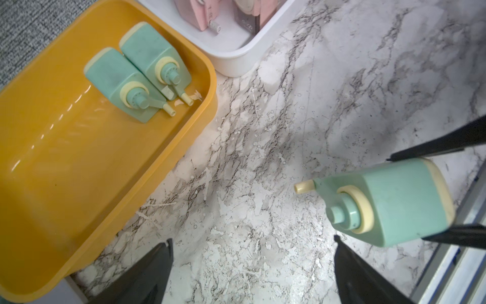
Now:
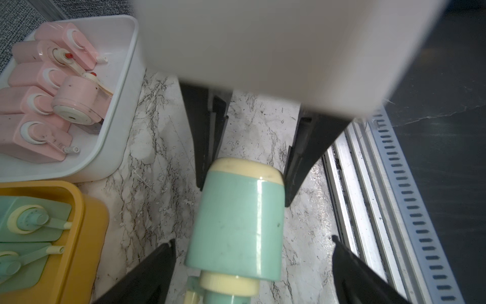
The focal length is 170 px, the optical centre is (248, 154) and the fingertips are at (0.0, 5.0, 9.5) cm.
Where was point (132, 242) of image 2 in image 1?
[219, 151]
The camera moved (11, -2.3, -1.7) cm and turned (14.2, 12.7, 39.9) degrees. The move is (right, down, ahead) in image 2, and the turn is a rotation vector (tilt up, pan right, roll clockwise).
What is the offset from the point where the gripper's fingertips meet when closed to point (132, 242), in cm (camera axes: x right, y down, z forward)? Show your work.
Match in image 1: (219, 151)
Lens distortion: small
Corrected for the turn = (219, 151) rotated by (-14.2, -12.7, -39.9) degrees = (200, 227)
Disparity in x = 200 - 132 = 68 px
Pixels from centre = 200 - 248 = -48 px
Depth = (focal length · move right - pixels from centre · move ahead) / disparity = (170 · 11 - (-48) · (-1.7)) / 68 = (1870 - 81.6) / 68 = 1788.4 / 68 = 26.3 cm
Right of the camera ≈ -18.1 cm
Down from the camera ≈ 12.8 cm
Offset = (right, down, depth) - fingertips = (-18.1, 12.8, 26.3) - (0.0, 5.0, 9.5) = (-18.1, 7.8, 16.8) cm
Between the fingers? no
